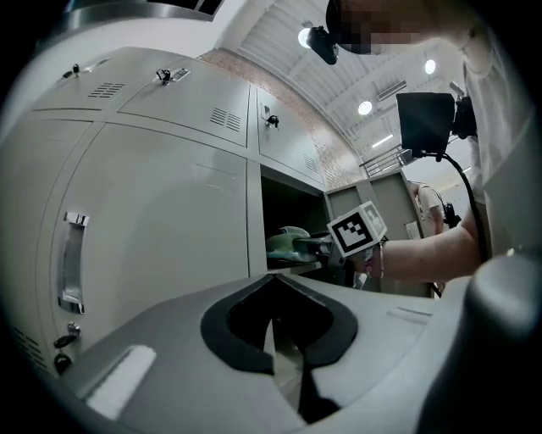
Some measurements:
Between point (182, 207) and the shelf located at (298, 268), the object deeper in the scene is the shelf located at (298, 268).
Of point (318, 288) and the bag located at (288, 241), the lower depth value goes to point (318, 288).
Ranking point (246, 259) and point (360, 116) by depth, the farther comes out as point (360, 116).
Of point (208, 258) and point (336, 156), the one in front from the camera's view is point (208, 258).
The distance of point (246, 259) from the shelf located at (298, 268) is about 6.2 in.
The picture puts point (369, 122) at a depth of 130.9 in.
